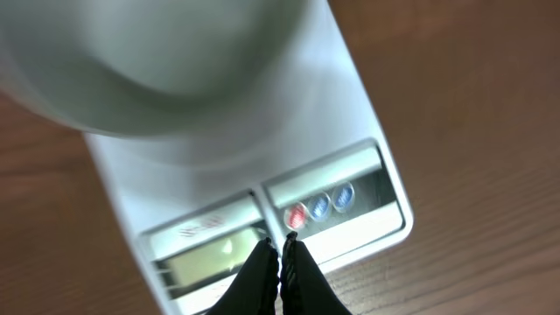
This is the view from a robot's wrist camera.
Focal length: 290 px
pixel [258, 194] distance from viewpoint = 0.158 meters
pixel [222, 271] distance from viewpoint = 0.160 meters
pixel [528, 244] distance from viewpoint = 0.181 meters
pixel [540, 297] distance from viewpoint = 0.180 meters
